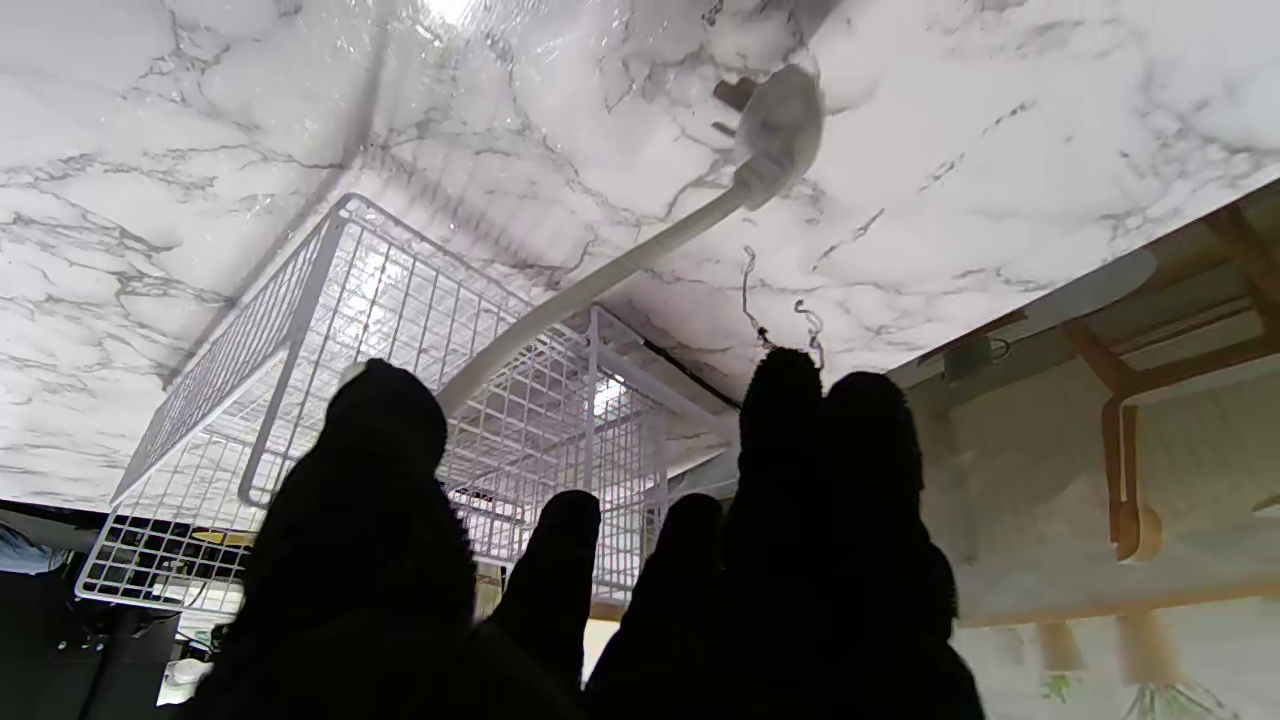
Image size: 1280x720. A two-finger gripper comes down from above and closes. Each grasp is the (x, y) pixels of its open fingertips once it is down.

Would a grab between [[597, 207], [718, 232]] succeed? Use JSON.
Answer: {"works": false, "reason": "finger_hits_object"}

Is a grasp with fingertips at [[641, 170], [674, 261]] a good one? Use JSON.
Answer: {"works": true}

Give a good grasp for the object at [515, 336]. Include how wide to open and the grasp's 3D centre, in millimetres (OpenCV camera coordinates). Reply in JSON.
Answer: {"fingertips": [[653, 160], [724, 225]], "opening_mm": 45, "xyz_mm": [25, -75, 217]}

